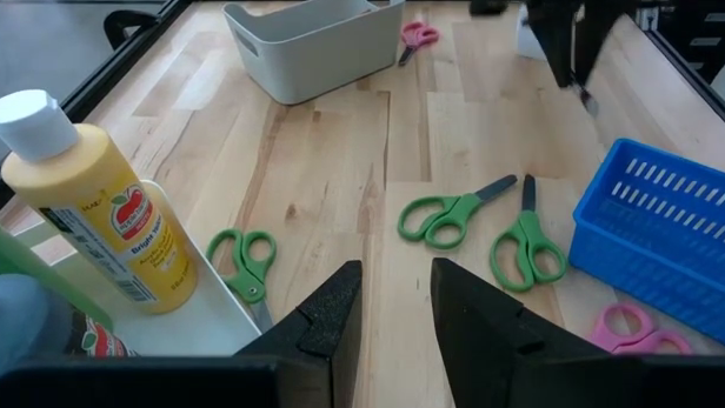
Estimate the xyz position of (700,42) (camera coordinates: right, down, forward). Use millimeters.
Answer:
(574, -274, 645)

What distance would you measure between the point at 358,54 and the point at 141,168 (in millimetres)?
271

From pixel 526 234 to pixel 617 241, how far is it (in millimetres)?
73

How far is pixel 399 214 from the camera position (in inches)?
13.31

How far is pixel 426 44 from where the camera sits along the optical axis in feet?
1.79

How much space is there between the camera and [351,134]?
414 mm

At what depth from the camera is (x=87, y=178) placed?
0.18 m

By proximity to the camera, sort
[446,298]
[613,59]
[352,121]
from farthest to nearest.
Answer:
[613,59] > [352,121] > [446,298]

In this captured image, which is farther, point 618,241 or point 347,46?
point 347,46

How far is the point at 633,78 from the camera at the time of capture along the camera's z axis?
18.61 inches

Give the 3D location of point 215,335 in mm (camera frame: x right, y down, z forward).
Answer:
(-103, 93, 266)

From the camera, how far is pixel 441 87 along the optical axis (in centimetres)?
47.0

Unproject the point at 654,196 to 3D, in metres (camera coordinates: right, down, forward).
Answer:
(0.241, -0.006, 0.311)

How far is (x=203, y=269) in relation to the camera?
11.32 inches

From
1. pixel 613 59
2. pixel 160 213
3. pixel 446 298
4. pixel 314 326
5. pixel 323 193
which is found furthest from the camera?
pixel 613 59

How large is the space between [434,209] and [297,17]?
13.57 inches

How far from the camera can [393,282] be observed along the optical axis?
293 millimetres

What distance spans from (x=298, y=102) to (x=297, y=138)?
64 mm

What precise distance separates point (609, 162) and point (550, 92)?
0.654ft

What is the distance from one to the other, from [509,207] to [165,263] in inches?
10.94

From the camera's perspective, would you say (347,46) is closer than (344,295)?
No

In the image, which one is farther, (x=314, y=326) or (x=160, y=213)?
(x=160, y=213)

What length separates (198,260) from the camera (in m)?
0.28
